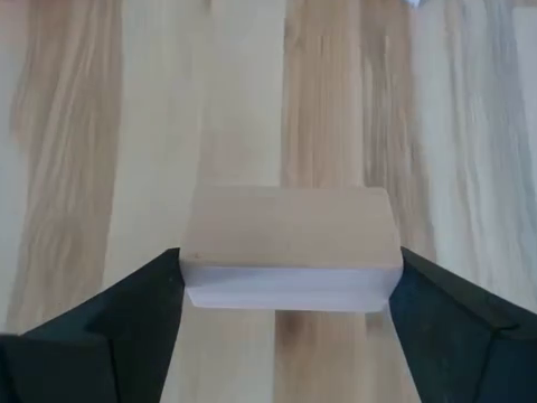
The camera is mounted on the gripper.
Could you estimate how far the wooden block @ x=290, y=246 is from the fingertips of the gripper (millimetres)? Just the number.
8
